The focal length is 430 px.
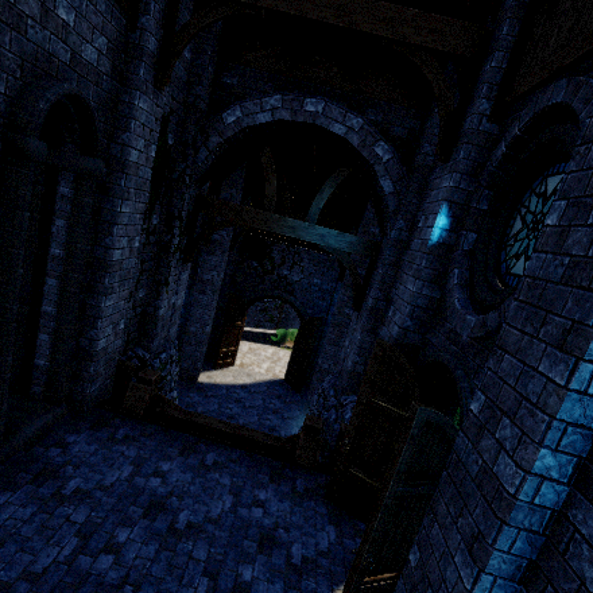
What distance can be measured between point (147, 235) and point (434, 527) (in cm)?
712

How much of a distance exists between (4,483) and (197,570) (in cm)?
263

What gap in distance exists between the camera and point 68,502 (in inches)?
194

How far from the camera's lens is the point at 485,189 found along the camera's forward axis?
5.65 m

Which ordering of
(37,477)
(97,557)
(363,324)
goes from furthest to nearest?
(363,324) > (37,477) > (97,557)

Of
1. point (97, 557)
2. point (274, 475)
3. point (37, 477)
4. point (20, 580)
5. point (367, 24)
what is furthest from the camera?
point (274, 475)

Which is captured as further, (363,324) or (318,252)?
(318,252)

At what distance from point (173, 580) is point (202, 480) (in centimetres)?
182

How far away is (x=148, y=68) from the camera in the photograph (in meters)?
6.16

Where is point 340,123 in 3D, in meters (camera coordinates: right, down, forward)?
(0.83, -3.43, 8.98)

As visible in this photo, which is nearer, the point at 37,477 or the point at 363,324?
the point at 37,477

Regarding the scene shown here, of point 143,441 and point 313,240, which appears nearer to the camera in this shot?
point 143,441

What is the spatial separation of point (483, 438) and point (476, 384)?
131 centimetres

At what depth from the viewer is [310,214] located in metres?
10.2

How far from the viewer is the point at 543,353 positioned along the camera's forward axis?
2.83 meters

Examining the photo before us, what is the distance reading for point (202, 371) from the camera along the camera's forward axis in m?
18.0

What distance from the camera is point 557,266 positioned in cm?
300

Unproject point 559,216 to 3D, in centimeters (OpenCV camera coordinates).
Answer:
(179, -54, 316)

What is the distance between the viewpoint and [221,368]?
18767mm

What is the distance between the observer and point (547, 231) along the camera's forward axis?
10.7 feet

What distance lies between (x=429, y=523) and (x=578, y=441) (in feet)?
5.12

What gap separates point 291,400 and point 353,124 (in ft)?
38.2

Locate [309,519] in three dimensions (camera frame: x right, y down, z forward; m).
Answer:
(0.17, 3.18, 5.95)
